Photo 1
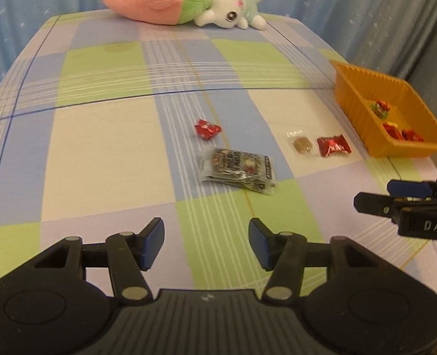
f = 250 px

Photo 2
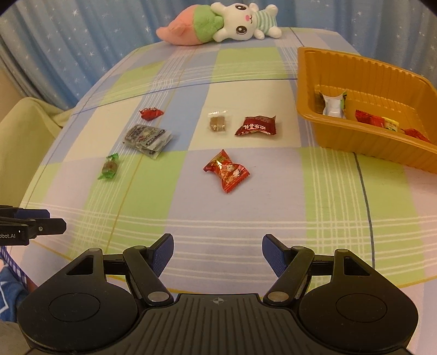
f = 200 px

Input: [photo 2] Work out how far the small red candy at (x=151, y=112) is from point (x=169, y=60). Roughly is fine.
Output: 27 cm
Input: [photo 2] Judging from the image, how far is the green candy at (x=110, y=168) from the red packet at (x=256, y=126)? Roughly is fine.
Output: 21 cm
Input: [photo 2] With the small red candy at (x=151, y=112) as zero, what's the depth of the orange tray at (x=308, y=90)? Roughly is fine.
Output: -11 cm
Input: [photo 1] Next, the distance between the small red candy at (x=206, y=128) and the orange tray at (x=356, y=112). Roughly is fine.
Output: 26 cm
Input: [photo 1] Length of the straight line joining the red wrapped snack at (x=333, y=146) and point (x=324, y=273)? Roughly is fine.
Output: 18 cm
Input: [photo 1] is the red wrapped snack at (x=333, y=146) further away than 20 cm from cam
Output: yes
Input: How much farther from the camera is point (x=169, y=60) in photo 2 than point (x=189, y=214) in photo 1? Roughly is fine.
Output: 22 cm
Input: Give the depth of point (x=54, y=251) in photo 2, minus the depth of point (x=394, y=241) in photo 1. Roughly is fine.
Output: -4 cm
